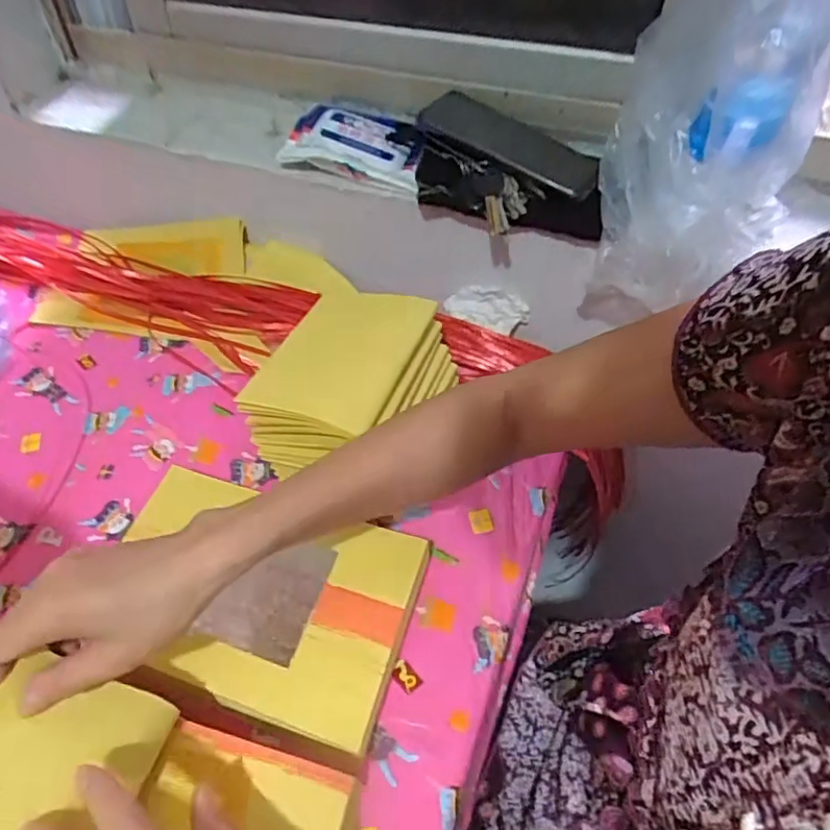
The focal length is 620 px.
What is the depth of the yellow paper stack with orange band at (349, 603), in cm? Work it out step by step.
Endpoints: (125, 538), (404, 629)
Actual size ~ 22.5 cm
Size in pixels = sqrt((404 - 125)**2 + (629 - 538)**2) = 293 px
Depth = focal length * actual size / size in pixels = 620 * 22.5 / 293 = 47.6 cm
